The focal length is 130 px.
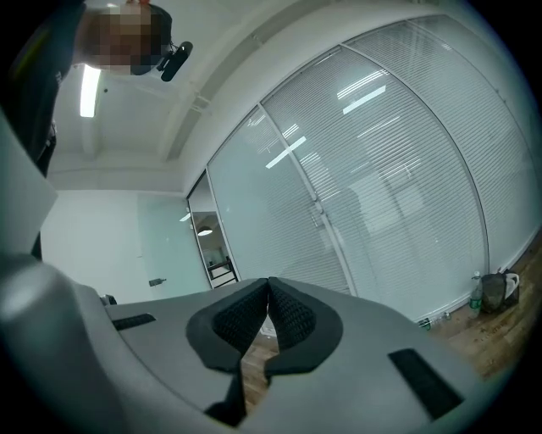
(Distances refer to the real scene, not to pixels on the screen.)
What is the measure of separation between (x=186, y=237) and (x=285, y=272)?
1.931 meters

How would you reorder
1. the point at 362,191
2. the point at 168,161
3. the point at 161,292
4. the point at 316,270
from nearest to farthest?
the point at 362,191, the point at 316,270, the point at 161,292, the point at 168,161

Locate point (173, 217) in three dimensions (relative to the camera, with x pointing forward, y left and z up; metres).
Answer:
(2.032, 1.805, -0.049)

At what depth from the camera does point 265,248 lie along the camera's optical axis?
120.7 cm

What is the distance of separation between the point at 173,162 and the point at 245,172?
247.0 centimetres

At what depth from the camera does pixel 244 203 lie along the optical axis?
4.384ft

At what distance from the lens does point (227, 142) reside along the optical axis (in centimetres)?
147.5

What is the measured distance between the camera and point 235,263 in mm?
1473

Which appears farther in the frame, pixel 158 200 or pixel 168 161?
pixel 168 161

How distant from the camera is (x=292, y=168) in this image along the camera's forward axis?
3.326 ft

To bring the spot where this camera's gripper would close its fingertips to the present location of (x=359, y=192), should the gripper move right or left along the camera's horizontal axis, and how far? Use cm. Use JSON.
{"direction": "right", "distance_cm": 60.1}

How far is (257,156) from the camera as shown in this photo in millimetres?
1206

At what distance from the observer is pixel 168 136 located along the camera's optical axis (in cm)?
198.3

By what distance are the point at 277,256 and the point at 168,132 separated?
3.065 metres

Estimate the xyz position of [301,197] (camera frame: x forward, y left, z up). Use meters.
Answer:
(0.989, -0.240, 0.140)

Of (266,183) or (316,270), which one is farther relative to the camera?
(266,183)

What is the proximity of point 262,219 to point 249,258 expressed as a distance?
0.485m

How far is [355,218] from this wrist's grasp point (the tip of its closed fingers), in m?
0.886

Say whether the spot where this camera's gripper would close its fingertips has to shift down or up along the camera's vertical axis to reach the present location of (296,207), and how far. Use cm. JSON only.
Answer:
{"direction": "up", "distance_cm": 11.4}

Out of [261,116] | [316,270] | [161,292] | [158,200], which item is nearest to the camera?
[316,270]

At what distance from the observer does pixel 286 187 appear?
1.054 m

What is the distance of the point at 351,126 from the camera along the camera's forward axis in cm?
72.7

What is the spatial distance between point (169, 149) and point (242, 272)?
2.986 m

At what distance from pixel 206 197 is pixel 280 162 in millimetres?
1593

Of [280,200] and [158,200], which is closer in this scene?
[280,200]

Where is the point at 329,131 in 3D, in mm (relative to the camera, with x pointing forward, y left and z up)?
(823, -450, 632)

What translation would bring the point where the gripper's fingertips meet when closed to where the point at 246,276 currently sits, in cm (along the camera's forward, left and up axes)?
(127.3, 26.9, -66.4)
